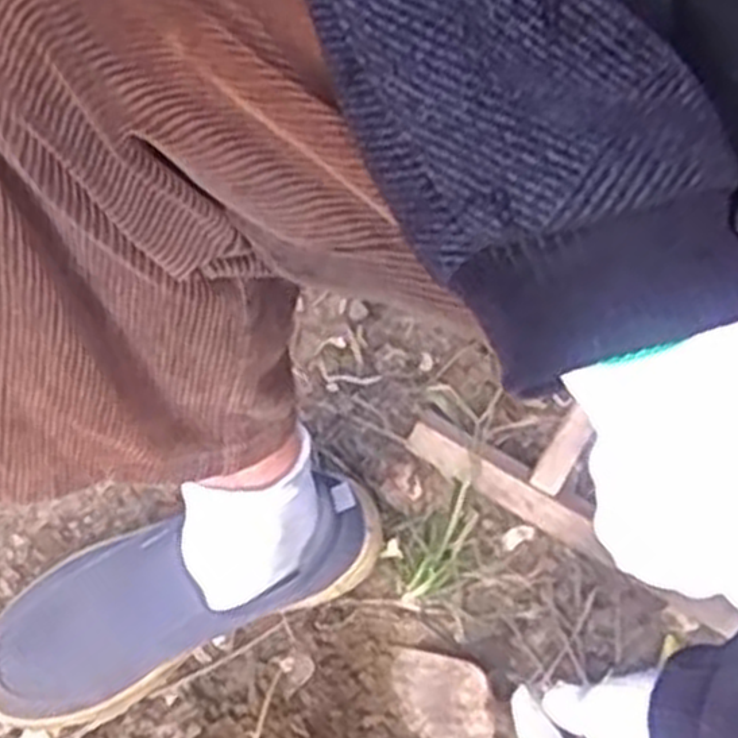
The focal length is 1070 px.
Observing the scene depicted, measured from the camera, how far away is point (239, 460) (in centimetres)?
58.2

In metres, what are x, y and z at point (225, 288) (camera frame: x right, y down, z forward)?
(-0.062, -0.035, 0.464)

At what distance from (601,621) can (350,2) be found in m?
0.55

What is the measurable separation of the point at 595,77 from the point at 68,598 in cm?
49.9

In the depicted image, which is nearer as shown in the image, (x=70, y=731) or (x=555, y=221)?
(x=555, y=221)

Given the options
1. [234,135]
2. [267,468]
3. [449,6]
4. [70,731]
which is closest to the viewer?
[449,6]

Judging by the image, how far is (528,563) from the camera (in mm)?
786

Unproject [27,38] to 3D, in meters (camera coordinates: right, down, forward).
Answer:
(-0.110, -0.106, 0.336)

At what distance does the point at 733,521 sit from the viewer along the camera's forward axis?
0.42m

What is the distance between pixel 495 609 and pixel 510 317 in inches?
18.13

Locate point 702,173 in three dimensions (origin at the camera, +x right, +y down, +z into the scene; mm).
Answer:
(104, -61, 344)

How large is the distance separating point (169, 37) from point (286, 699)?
510 mm

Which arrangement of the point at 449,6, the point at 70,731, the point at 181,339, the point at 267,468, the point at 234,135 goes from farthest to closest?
the point at 70,731
the point at 267,468
the point at 181,339
the point at 234,135
the point at 449,6

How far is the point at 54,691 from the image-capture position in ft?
2.17

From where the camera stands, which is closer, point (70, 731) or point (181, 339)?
point (181, 339)

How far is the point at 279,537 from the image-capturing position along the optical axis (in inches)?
25.72

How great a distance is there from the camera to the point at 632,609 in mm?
783

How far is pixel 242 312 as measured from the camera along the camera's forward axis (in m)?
0.48

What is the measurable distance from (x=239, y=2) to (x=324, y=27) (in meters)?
0.03

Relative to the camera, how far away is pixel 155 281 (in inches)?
17.43

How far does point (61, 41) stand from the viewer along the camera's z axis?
334 mm

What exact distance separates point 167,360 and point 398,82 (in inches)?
8.45
